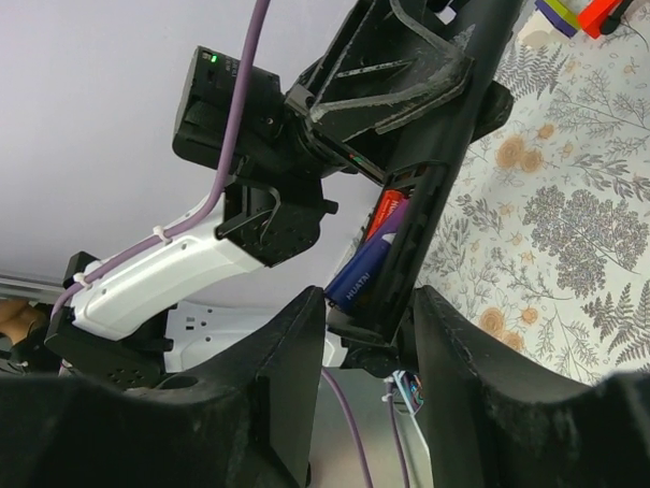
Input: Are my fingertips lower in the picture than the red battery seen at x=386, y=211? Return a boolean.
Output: True.
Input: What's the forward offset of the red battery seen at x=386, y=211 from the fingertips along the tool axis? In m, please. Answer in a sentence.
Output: Along the gripper's pointing direction, the red battery seen at x=386, y=211 lies ahead of the fingertips by 0.032 metres.
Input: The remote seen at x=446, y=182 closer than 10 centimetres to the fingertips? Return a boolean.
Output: True
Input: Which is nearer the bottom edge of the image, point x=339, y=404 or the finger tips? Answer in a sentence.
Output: Point x=339, y=404 is nearer the bottom of the image than the finger tips.
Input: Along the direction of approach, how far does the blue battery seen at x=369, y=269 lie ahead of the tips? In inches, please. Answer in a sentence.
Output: Counting only the direction the gripper points, the blue battery seen at x=369, y=269 is ahead of the jaw tips by 0.3 inches.
